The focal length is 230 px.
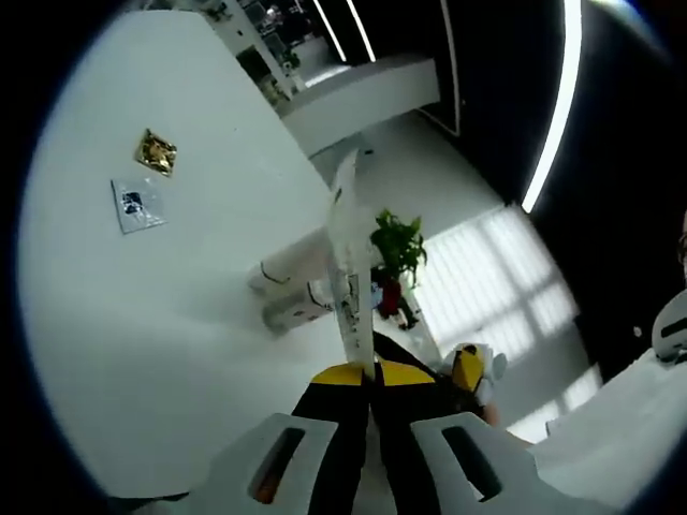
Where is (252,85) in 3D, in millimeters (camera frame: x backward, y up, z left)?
(-651, 765, 481)

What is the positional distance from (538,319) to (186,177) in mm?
2739

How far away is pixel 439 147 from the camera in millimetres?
2865

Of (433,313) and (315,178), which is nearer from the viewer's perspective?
(315,178)

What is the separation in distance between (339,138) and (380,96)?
80.4 cm

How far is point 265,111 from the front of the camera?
2.292ft

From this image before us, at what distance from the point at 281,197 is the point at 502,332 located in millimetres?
2331

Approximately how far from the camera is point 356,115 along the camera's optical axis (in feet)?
7.899

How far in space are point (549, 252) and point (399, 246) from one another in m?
2.172

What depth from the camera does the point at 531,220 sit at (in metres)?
2.180

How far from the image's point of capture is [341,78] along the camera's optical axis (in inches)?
82.46

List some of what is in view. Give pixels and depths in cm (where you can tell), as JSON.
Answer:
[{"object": "white table", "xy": [161, 343]}, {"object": "potted plant", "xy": [399, 241], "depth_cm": 109.4}, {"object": "white tube", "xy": [290, 265], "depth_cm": 27.2}, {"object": "gold sachet", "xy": [158, 151]}, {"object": "white sachet", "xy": [136, 204]}, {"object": "thin sachet", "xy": [346, 258]}]

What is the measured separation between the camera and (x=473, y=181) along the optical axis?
8.425 feet

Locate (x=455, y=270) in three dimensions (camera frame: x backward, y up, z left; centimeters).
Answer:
(-231.1, -7.0, -97.0)

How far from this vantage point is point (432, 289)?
2327mm

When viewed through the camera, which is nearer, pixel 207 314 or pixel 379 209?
pixel 207 314

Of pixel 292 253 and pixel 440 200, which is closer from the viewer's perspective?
pixel 292 253

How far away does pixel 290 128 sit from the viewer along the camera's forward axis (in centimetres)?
227.4
